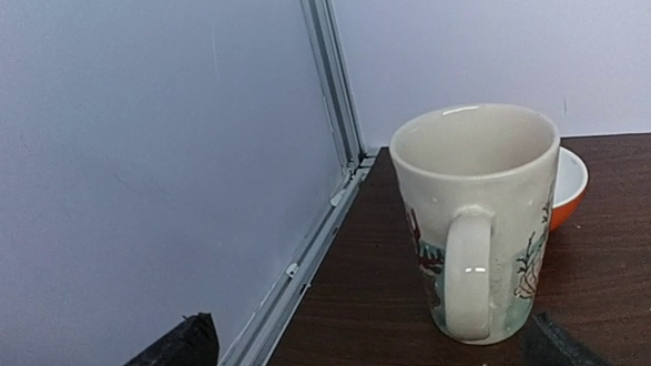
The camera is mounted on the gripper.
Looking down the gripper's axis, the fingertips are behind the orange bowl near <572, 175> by 19.3 cm.
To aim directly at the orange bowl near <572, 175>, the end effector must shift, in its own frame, down.
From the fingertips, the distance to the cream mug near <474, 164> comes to 16.0 cm.
